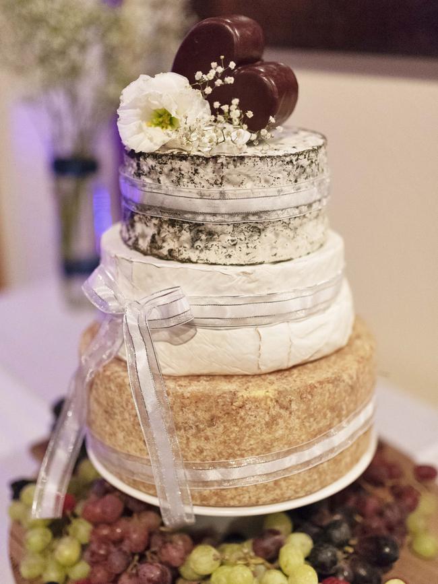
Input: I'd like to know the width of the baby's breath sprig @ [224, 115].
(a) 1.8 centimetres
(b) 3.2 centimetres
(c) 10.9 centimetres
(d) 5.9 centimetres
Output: d
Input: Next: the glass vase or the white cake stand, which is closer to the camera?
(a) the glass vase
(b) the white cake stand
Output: b
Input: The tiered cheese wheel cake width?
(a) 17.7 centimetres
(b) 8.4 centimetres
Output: a
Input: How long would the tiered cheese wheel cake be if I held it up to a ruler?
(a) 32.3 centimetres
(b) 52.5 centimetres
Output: a
